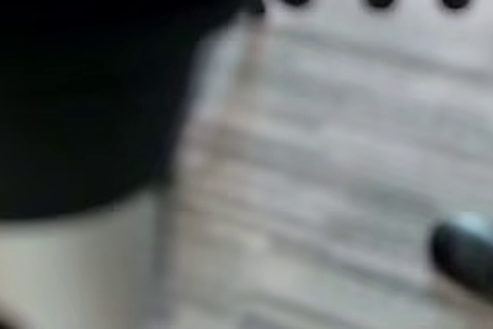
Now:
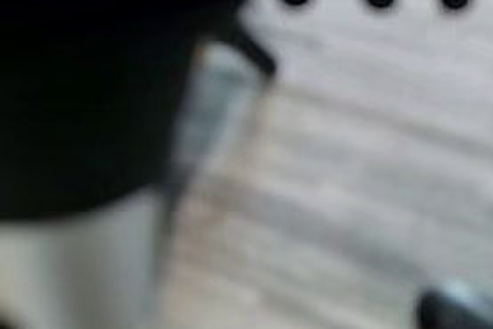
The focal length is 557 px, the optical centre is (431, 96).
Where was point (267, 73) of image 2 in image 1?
[257, 14]
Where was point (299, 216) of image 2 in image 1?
[303, 157]
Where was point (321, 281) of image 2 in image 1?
[330, 222]
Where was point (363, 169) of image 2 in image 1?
[366, 106]
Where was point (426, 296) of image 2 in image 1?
[438, 230]
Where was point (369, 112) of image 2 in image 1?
[368, 48]
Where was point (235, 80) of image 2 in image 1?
hidden
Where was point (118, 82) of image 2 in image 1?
on the gripper
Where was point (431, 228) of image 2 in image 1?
[440, 162]
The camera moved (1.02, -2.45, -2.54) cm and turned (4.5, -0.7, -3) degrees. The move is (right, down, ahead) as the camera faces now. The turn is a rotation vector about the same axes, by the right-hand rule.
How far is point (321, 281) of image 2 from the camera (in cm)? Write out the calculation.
In image 1: (330, 222)
Lens distortion: small
Without the rotation = (330, 222) rotated by (-4.5, 0.7, 3) degrees = (327, 263)
Parallax in y = 263 − 281 = -18 px
Pixels from centre = 263 − 96 = 167 px
Depth = (focal length × move down − pixels from centre × move ahead) / parallax = (557 × (-2.45) − 167 × (-2.54)) / (-18) = (-1364.65 − (-424.18)) / (-18) = -940.47 / (-18) = 52.2 cm
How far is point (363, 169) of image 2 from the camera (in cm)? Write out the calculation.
In image 1: (366, 106)
Lens distortion: small
Without the rotation = (366, 106) rotated by (-4.5, 0.7, 3) degrees = (371, 147)
Parallax in y = 147 − 169 = -22 px
Pixels from centre = 147 − 96 = 51 px
Depth = (focal length × move down − pixels from centre × move ahead) / parallax = (557 × (-2.45) − 51 × (-2.54)) / (-22) = (-1364.65 − (-129.54)) / (-22) = -1235.11 / (-22) = 56.1 cm
